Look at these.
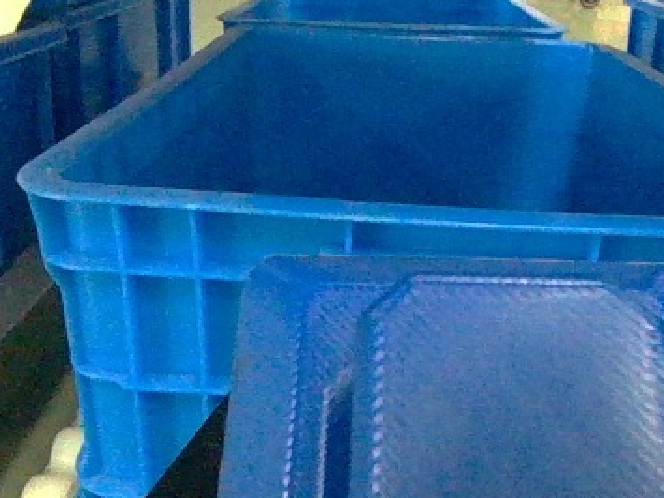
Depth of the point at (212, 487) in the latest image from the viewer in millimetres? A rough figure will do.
67
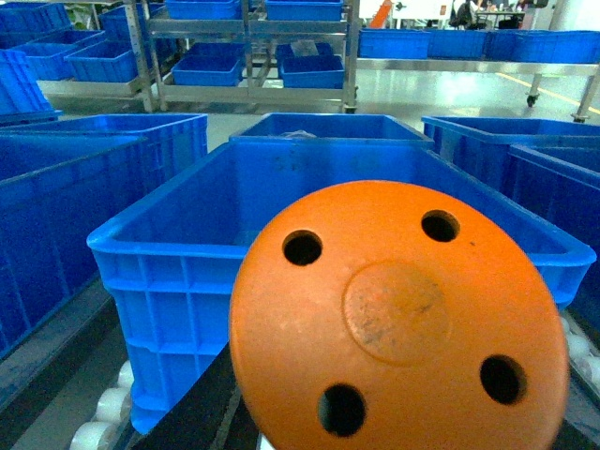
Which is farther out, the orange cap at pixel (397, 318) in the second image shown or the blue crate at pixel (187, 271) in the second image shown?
blue crate
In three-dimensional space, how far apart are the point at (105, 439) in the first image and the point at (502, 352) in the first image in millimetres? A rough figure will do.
272
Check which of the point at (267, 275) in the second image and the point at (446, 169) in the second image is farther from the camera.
point at (446, 169) in the second image
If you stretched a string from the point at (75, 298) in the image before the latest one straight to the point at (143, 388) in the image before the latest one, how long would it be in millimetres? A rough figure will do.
41
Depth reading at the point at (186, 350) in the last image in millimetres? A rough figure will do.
253
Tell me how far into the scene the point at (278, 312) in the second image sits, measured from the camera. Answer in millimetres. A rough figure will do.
72
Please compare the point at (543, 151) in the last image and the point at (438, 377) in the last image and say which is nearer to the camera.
point at (438, 377) in the last image
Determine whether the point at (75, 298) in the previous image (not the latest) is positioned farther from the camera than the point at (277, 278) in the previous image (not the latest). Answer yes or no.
Yes.
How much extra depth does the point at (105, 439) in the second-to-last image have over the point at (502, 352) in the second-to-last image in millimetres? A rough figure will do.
243
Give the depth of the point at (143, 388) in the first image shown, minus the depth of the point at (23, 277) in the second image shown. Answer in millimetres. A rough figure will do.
-99
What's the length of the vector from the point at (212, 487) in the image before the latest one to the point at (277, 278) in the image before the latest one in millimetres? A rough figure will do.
19
